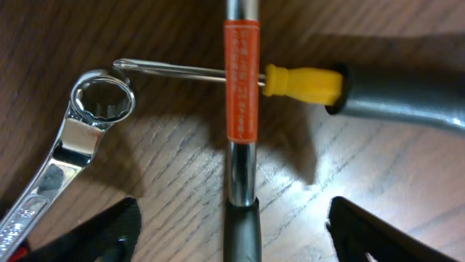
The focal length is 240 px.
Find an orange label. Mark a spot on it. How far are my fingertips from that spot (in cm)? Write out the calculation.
Where the fingertips would meet: pixel (229, 216), depth ≈ 9.5 cm
Orange label: pixel (241, 29), depth ≈ 6.7 cm
Forward = object depth - fingertip depth = 6.7 - 9.5 = -2.8 cm
Right of the fingertips ≈ 0.3 cm
Down from the fingertips ≈ -6.4 cm
Straight-line distance = √(forward² + right² + down²) = √((-2.8)² + 0.3² + (-6.4)²) = 7.0 cm
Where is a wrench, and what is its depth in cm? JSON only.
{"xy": [102, 100], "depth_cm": 8.1}
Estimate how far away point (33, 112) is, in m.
0.09
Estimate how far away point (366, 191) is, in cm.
10.9
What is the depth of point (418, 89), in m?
0.07
